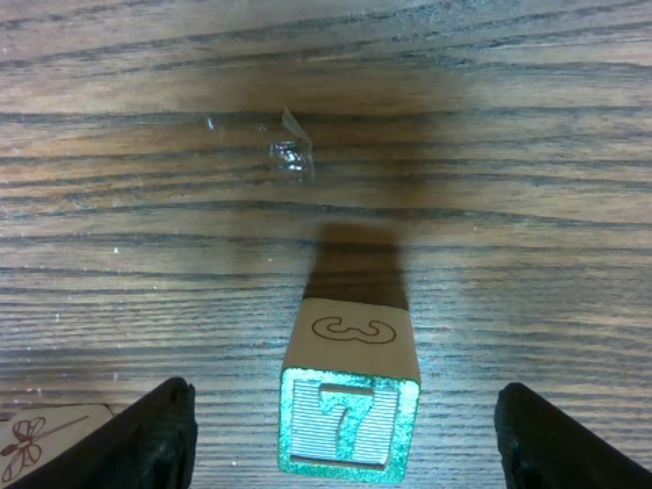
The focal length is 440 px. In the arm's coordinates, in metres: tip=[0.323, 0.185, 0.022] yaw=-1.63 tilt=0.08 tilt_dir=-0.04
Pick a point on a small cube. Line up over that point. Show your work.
Small cube: at (349, 368)
Where the gripper would land: (355, 404)
Error right in the picture ≈ -0.001 m
Error up in the picture ≈ 0.010 m
Picture right, in the arm's axes = (cos(yaw), sin(yaw)) = (cos(-1.63), sin(-1.63)) = (-0.059, -0.998)
Picture up, in the arm's axes = (-sin(yaw), cos(yaw)) = (0.998, -0.059)
Move = error right × picture right + error up × picture up = -0.001 × (-0.059, -0.998) + 0.010 × (0.998, -0.059) = (0.010, 0.000) m
Target = tip + move = (0.323, 0.185) + (0.010, 0.000) = (0.333, 0.185) m
Length of the move = √(0.010² + 0.000²) = 0.010 m
Already lined up (within 0.02 m)? 0.010 < 0.02, so yes
